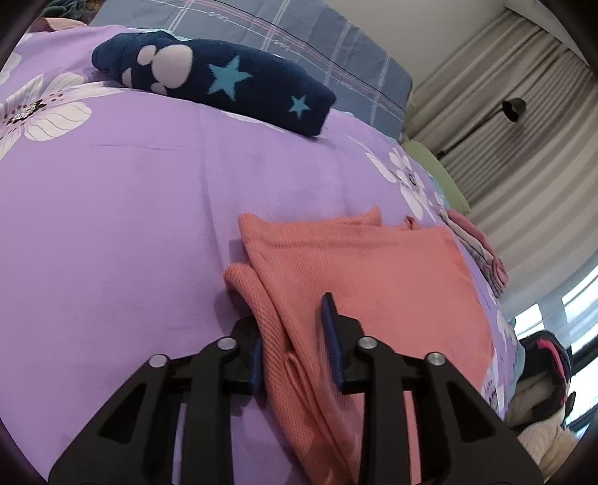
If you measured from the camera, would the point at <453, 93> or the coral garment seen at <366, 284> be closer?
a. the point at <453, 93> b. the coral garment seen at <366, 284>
b.
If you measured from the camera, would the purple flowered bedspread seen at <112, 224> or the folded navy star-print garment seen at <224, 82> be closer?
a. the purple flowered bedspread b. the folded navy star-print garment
a.
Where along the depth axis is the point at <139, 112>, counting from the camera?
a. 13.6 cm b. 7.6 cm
a.
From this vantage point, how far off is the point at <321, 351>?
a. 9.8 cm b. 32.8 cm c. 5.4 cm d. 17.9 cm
a.
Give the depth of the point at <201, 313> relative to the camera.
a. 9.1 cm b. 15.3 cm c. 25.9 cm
a.
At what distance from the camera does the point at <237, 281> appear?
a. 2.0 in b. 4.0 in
b.
